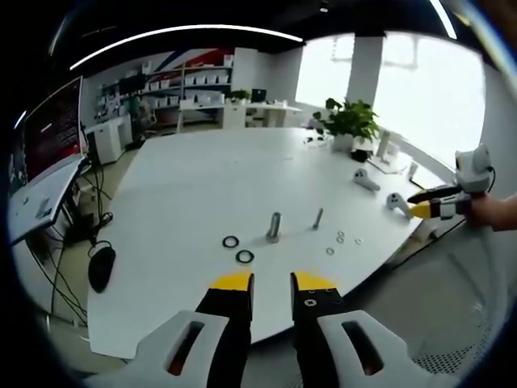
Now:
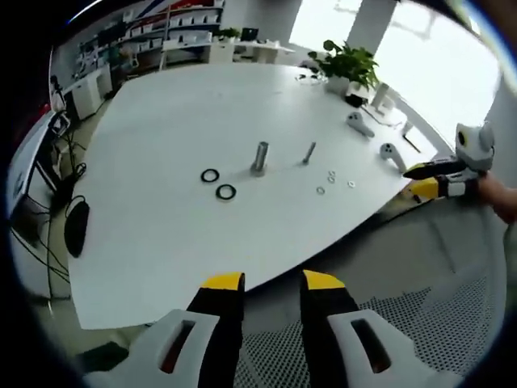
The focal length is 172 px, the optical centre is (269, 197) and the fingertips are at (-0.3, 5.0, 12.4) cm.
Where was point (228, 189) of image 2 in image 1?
[246, 254]
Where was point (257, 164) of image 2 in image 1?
[271, 232]
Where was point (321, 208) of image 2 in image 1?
[332, 267]
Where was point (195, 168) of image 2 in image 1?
[216, 234]
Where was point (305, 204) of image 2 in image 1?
[316, 265]
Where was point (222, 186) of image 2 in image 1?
[241, 251]
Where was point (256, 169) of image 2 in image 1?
[271, 236]
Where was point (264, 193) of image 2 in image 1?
[279, 258]
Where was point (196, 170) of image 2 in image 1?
[218, 237]
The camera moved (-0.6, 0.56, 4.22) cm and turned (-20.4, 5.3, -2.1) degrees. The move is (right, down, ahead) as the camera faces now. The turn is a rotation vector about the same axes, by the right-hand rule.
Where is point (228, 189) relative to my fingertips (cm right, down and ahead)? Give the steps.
Same point in image 1: (246, 254)
Lens distortion: small
Without the rotation = (246, 254) rotated by (20.4, -5.3, 2.1) degrees = (230, 190)
Shift in x = 230 - 228 = 2 px, too small to triangulate
Depth ≈ 29.7 cm
Right of the camera ≈ -7.3 cm
Down from the camera ≈ -1.4 cm
Offset = (right, down, depth) - fingertips = (-7.3, -1.4, 29.7) - (-0.3, 5.0, 12.4) = (-7.0, -6.4, 17.3) cm
Is that point where the fingertips would close? no
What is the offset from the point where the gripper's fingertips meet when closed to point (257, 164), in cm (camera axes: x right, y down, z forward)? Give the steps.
Same point in image 1: (271, 232)
Lens distortion: small
Without the rotation = (271, 232) rotated by (20.4, -5.3, 2.1) degrees = (255, 170)
Shift in y = 170 - 164 = 6 px, too small to triangulate
Depth ≈ 31.4 cm
Right of the camera = (x - centre x) * depth / focal length = (257 - 269) * 31.4 / 172 = -2.2 cm
Down from the camera = (y - centre y) * depth / focal length = (164 - 197) * 31.4 / 172 = -6.0 cm
Offset = (right, down, depth) - fingertips = (-2.2, -6.0, 31.4) - (-0.3, 5.0, 12.4) = (-1.9, -11.0, 19.0) cm
Is that point where the fingertips would close? no
